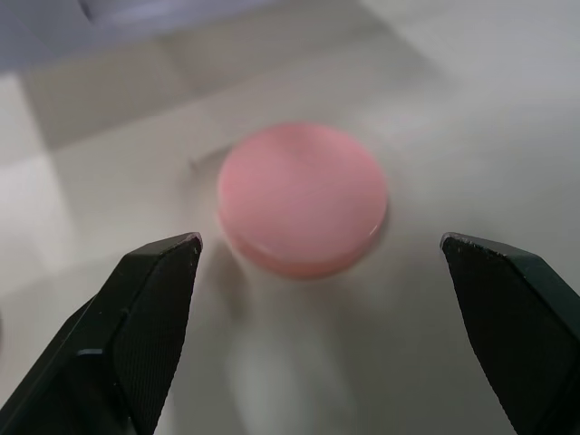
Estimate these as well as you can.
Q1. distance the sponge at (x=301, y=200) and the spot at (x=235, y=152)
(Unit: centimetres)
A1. 2.9

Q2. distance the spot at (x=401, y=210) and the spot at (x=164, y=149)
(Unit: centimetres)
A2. 8.9

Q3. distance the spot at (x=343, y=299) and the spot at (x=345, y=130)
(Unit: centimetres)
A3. 6.9

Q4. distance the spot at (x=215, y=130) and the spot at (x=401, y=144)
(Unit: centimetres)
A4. 7.3

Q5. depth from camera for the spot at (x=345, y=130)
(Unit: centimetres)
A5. 14.1

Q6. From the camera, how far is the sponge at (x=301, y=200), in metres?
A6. 0.109

